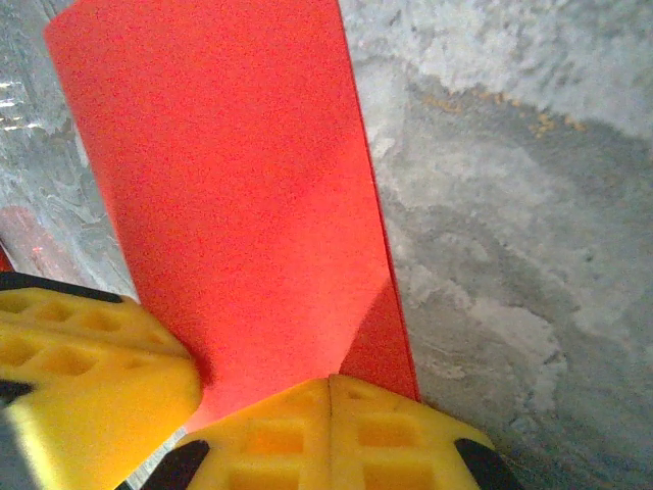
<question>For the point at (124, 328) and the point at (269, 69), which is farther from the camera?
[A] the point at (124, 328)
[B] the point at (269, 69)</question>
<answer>[A] the point at (124, 328)</answer>
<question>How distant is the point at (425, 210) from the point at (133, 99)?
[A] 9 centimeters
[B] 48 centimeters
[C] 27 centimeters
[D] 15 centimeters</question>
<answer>[A] 9 centimeters</answer>
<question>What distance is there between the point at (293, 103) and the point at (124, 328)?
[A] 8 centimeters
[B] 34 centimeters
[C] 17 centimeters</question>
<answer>[A] 8 centimeters</answer>
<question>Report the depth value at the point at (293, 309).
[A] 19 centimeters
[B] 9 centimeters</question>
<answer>[B] 9 centimeters</answer>
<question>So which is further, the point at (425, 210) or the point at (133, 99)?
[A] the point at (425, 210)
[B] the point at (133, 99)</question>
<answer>[B] the point at (133, 99)</answer>
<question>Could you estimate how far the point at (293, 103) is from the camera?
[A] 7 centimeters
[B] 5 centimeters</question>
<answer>[A] 7 centimeters</answer>
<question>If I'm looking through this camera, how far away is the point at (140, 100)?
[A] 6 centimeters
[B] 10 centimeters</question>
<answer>[B] 10 centimeters</answer>
